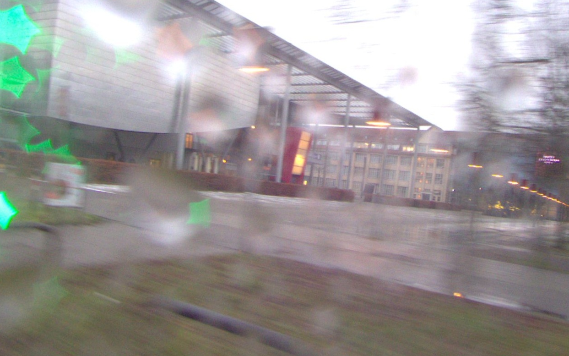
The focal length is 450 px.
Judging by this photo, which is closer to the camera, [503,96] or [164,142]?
[503,96]

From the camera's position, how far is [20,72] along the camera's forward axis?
3527 cm

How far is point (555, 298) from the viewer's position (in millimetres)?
7143

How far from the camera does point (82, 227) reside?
10.0 meters

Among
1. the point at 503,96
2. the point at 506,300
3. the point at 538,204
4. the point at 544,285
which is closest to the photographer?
the point at 503,96

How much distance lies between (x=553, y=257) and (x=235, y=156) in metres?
49.8

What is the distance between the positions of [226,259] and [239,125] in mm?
46968

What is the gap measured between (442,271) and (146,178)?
24498 millimetres

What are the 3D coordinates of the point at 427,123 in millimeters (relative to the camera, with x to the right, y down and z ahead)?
(1741, -639, 5359)

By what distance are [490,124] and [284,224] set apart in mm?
9887

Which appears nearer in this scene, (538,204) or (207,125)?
(538,204)

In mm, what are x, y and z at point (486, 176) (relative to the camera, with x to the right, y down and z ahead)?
(2234, -15, 4799)

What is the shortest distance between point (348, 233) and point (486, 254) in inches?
155

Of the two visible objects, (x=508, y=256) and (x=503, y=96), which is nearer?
(x=503, y=96)

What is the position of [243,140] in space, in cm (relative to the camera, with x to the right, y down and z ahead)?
(-540, -476, 6193)

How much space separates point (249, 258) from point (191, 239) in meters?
2.46

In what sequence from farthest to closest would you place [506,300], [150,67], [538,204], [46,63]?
1. [150,67]
2. [46,63]
3. [538,204]
4. [506,300]

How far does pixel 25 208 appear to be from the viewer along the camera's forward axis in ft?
38.1

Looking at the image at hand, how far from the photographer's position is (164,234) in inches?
399

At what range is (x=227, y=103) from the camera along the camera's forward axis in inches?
2024

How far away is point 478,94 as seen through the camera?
16.1ft

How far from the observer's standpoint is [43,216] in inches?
416

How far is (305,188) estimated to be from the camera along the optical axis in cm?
4454
